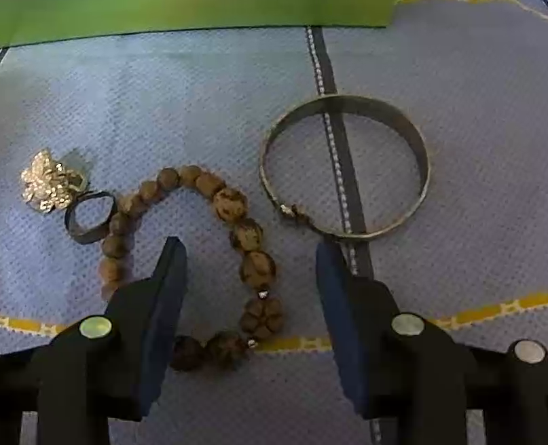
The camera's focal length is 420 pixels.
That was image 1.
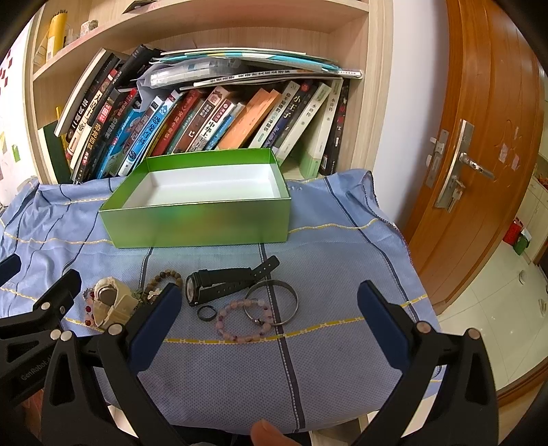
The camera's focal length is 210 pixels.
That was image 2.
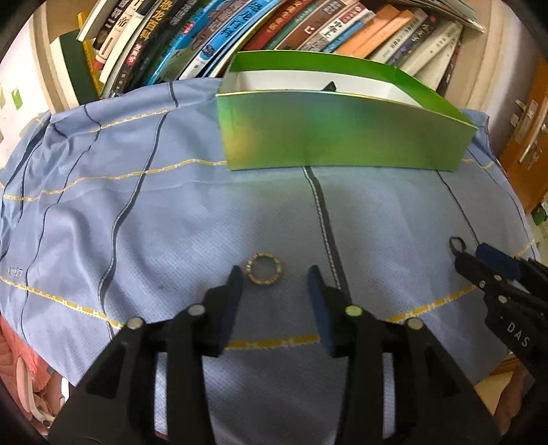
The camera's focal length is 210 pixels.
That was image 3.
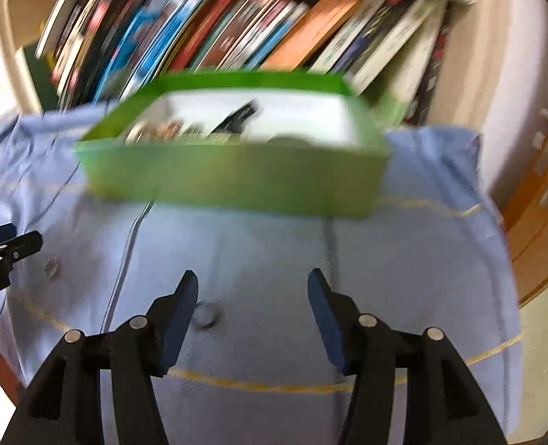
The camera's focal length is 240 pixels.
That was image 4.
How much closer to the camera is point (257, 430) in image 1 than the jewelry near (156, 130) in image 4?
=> 14.5 cm
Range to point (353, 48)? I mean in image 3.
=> approximately 24.6 cm
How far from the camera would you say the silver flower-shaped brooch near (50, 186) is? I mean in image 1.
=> approximately 13.5 cm
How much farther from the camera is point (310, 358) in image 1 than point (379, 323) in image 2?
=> 4.2 cm
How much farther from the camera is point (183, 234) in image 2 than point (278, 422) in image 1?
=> 16.0 cm
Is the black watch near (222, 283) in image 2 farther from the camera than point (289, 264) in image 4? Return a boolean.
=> true
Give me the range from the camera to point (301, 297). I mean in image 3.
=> approximately 12.2 cm
